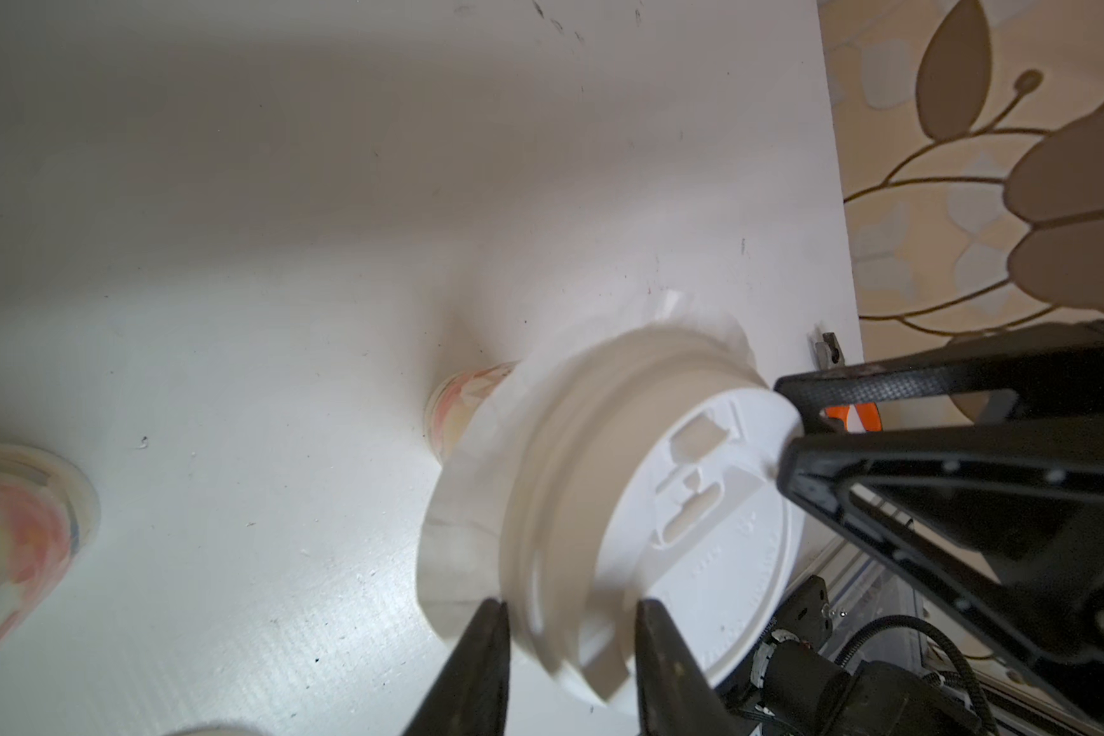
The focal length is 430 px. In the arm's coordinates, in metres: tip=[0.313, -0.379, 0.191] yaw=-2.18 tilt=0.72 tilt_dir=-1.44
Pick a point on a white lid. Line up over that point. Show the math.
White lid: at (703, 529)
Going straight down, the gripper lands at: (573, 621)
Gap right in the picture ≈ 0.034 m
Gap up in the picture ≈ 0.015 m
Picture right, in the arm's axes = (cos(yaw), sin(yaw)) = (cos(-2.18), sin(-2.18)) = (-0.572, -0.820)
Picture up, in the arm's axes = (-sin(yaw), cos(yaw)) = (0.820, -0.572)
Move = gap right × picture right + gap up × picture up = 0.034 × (-0.572, -0.820) + 0.015 × (0.820, -0.572) = (-0.007, -0.036) m
New position = tip + move = (0.313, -0.379) + (-0.007, -0.036) = (0.306, -0.415) m
Distance to move = √((-0.007)² + (-0.036)²) = 0.037 m
Lined up before moving (within 0.02 m)? 0.037 ≥ 0.02, so no
